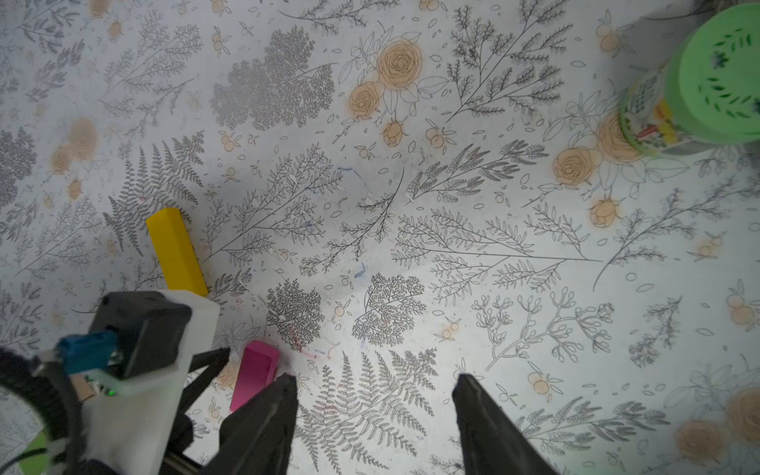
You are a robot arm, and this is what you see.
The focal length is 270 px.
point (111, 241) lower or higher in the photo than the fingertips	Higher
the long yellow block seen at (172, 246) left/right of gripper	Left
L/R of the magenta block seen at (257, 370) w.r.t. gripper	Left
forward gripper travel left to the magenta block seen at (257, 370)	11 centimeters
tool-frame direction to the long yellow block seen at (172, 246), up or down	Down
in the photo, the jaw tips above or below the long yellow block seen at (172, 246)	Below
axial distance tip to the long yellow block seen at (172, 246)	17 centimeters
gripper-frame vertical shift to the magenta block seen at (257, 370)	13 centimeters down
